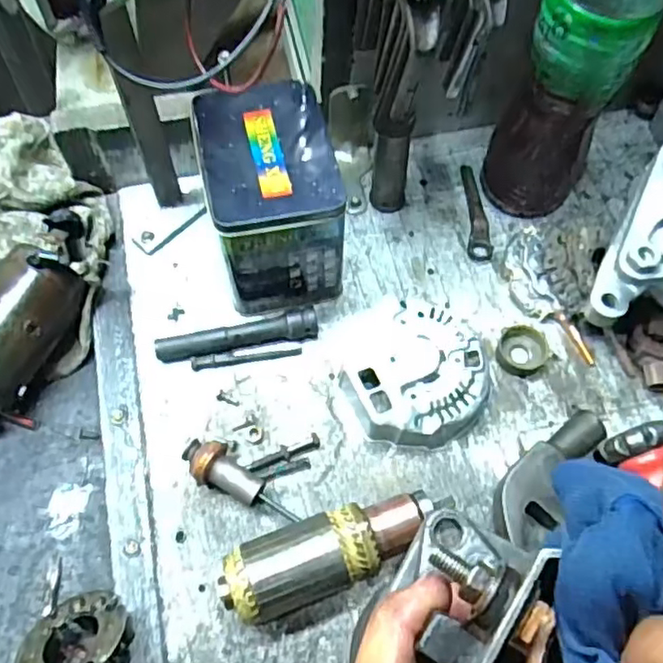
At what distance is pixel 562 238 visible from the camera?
0.52m

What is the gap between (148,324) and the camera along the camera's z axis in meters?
0.54

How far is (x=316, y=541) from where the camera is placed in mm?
413

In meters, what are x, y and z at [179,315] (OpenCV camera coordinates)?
(-0.127, -0.013, 0.541)

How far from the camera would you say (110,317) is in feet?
1.78

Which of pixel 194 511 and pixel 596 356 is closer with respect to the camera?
pixel 194 511

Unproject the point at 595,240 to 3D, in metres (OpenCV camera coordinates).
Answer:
(0.214, -0.074, 0.527)

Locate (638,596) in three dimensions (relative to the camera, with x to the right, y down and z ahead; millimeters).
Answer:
(86, 74, 182)

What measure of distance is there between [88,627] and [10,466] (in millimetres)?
147

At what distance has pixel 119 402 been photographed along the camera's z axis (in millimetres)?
509

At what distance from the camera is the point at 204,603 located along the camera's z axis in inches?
17.28

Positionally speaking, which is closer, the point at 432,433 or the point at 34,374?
the point at 432,433

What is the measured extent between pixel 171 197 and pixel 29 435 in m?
0.23

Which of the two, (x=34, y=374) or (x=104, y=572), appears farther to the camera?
(x=34, y=374)

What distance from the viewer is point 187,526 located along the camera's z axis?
18.19 inches

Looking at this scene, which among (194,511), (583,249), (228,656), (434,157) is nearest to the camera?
(228,656)

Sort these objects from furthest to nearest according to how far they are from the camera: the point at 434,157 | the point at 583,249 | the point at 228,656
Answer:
the point at 434,157
the point at 583,249
the point at 228,656

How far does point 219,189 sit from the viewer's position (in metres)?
0.44

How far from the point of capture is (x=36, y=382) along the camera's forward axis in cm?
52.7

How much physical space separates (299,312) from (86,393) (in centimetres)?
19.1

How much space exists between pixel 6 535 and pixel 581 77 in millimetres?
535

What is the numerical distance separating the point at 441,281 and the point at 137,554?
322 millimetres

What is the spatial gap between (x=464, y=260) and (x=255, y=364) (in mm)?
204
